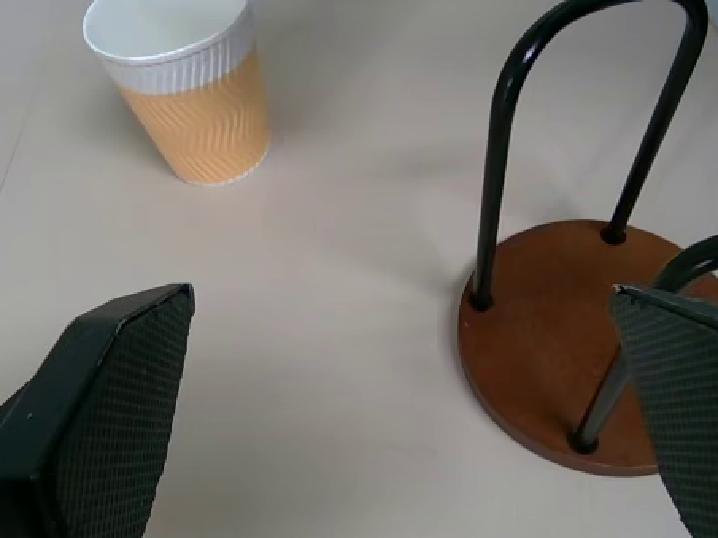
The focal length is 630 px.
### Check whether the spot at column 135, row 524 lies at a greater depth than the spot at column 331, row 142. Answer yes or no.
No.

### Check whether the spot at column 423, row 448 lies at a greater depth than the spot at column 43, row 115. Answer yes or no.
No.

### Check whether the spot at column 537, row 535 lies at a greater depth than the spot at column 262, row 194. Answer yes or no.
No.

### Say the depth of the spot at column 105, row 195.
0.316 meters or so.

### how far between the spot at column 105, row 195 and the spot at column 135, row 524
~0.269 meters

